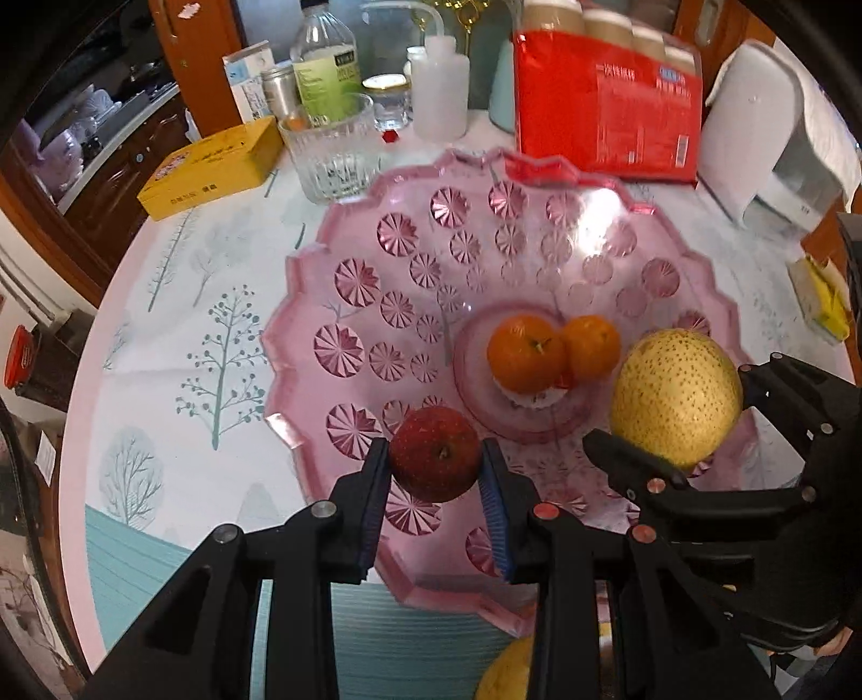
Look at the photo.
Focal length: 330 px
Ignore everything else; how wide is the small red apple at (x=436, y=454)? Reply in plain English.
In reality, the small red apple at (x=436, y=454) is 1.2 in wide.
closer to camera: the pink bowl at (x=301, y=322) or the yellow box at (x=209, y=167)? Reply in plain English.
Of the pink bowl at (x=301, y=322) and the yellow box at (x=209, y=167), nearest the camera position is the pink bowl.
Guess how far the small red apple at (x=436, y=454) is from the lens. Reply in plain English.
Measured from the camera, the small red apple at (x=436, y=454) is 3.9 in away.
